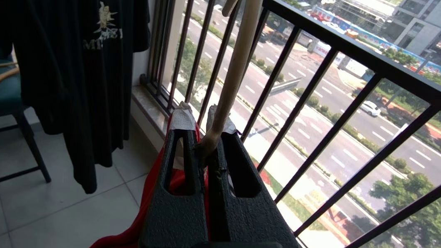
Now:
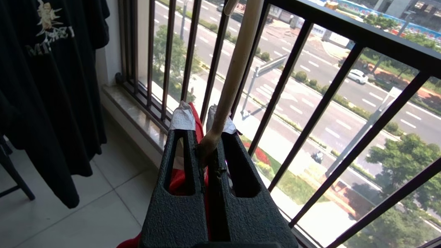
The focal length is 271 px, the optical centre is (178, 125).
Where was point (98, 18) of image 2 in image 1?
[143, 26]
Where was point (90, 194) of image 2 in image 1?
[104, 184]
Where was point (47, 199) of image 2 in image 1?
[63, 183]
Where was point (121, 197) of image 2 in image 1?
[131, 191]
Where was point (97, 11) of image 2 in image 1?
[144, 20]
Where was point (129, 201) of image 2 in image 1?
[139, 196]
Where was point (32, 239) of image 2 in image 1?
[45, 219]
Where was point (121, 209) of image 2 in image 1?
[130, 203]
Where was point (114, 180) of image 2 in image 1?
[126, 174]
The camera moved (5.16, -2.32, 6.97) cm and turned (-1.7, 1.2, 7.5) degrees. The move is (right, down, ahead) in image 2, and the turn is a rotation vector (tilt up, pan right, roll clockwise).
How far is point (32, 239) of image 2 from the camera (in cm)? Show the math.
Match in image 1: (45, 219)
Lens distortion: small
Without the rotation = (45, 219) rotated by (1.7, -1.2, -7.5) degrees = (52, 228)
Shift in x = 52 - 32 = 20 px
Pixels from centre = 52 - 178 = -126 px
Depth = (focal length * move right - pixels from centre * move ahead) / shift = (271 * 5.16 - (-126) * 6.97) / 20 = (1398.36 - (-878.22)) / 20 = 2276.58 / 20 = 113.8 cm
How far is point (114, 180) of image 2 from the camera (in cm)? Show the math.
Match in image 1: (126, 174)
Lens distortion: small
Without the rotation = (126, 174) rotated by (1.7, -1.2, -7.5) degrees = (127, 173)
Shift in x = 127 - 114 = 13 px
Pixels from centre = 127 - 178 = -51 px
Depth = (focal length * move right - pixels from centre * move ahead) / shift = (271 * 5.16 - (-51) * 6.97) / 13 = (1398.36 - (-355.47)) / 13 = 1753.83 / 13 = 134.9 cm
